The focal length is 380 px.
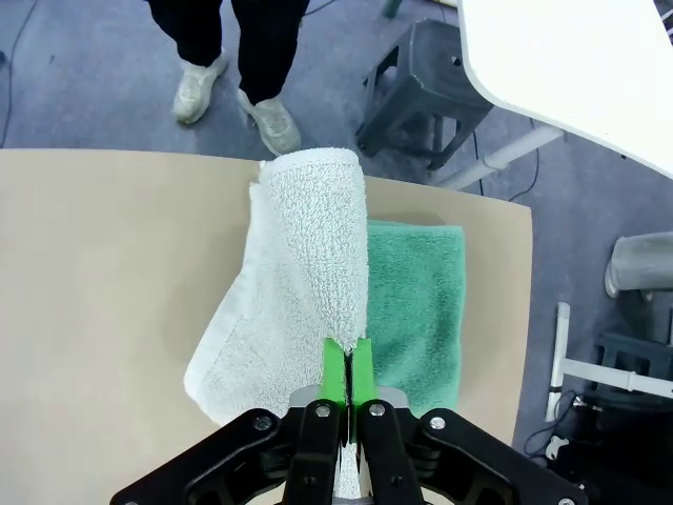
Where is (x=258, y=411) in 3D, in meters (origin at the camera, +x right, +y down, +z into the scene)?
(-0.023, 0.043, 0.102)

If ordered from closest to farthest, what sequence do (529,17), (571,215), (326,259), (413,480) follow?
(413,480) < (326,259) < (529,17) < (571,215)

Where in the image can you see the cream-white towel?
(290, 299)

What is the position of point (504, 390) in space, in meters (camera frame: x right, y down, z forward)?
(0.170, 0.133, 0.352)

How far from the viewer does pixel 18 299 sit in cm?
27.2

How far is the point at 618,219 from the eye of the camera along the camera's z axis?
4.886 feet

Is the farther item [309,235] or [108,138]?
[108,138]

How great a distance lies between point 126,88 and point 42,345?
1.204 meters

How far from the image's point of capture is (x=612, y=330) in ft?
4.715

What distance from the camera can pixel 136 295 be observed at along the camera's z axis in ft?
0.975

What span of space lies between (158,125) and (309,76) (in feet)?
1.836

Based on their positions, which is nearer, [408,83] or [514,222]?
[514,222]

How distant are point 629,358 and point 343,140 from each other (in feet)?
4.804

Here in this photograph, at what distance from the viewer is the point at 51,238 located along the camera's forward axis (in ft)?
0.932

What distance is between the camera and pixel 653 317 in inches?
59.21

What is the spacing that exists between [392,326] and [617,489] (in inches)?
50.55

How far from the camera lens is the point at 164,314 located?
301mm

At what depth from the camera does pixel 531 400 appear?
4.394ft
